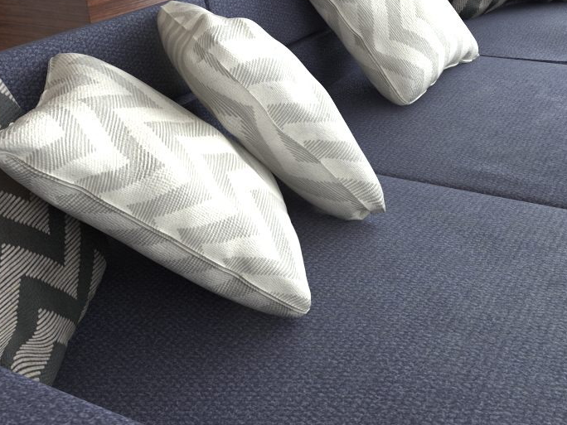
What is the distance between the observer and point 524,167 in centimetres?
131

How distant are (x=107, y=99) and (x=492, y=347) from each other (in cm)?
54

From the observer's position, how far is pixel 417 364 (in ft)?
2.71

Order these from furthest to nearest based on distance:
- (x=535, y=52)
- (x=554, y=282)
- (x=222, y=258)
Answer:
(x=535, y=52)
(x=554, y=282)
(x=222, y=258)

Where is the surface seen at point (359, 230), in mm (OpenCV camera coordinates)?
(116, 27, 1117)

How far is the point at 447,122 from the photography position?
4.94 feet

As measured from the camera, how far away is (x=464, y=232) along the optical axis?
1112 millimetres

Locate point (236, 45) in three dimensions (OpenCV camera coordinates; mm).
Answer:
(-64, -228, 985)

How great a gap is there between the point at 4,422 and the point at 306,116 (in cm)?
64

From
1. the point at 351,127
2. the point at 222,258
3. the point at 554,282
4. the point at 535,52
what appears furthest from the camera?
the point at 535,52

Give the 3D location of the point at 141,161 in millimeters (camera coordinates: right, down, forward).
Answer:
(-159, -58, 829)

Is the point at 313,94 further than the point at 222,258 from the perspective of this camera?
Yes

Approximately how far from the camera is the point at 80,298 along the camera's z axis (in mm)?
903

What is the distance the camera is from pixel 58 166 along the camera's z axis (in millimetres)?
762

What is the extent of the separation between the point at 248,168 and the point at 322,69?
839mm

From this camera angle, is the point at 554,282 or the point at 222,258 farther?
the point at 554,282

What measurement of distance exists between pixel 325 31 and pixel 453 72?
1.10 feet

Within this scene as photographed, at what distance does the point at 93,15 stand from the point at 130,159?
177 centimetres

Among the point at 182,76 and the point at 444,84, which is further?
the point at 444,84

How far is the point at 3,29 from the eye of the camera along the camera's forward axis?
2654mm

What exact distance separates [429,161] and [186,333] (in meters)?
0.64

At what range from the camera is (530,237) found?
3.58 feet

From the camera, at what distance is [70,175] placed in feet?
2.53
